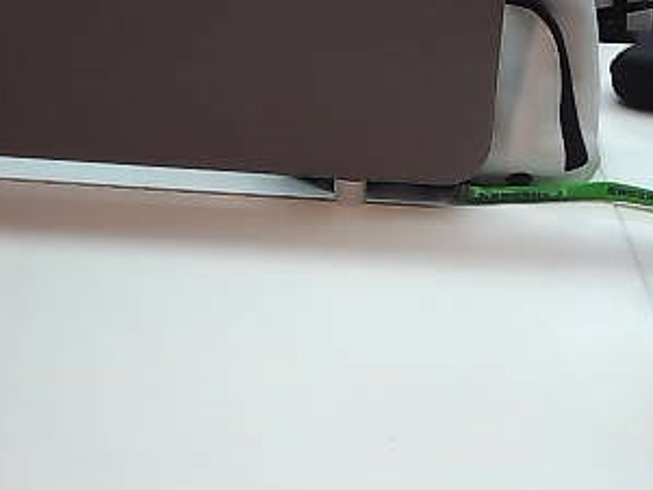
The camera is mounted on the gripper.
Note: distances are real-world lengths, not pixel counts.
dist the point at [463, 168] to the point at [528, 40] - 0.11 m
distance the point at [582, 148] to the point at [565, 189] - 0.04 m
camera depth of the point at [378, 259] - 0.63 m
